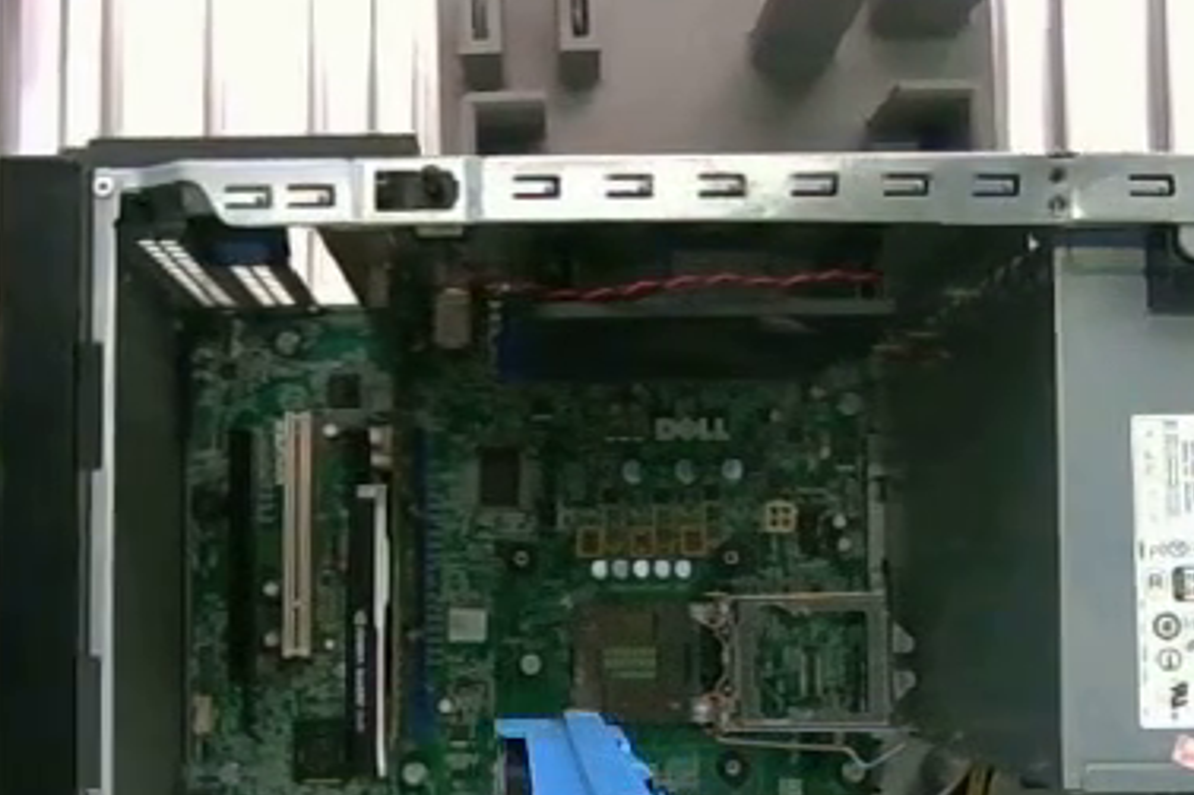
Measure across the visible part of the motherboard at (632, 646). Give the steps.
Physical span ≈ 24.5 cm
Opposite edges: (191, 646), (891, 646)
Span in pixels = 891 - 191 = 700 px
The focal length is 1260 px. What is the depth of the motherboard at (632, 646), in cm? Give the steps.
Distance from the camera = focal length × physical span / span in pixels = 1260 × 24.5 / 700 = 44.1 cm
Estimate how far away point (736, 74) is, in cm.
46.8
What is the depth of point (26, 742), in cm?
29.3
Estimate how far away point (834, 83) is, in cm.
46.9
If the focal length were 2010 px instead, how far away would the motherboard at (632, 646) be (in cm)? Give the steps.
Distance from the camera = focal length × physical span / span in pixels = 2010 × 24.5 / 700 = 70.3 cm
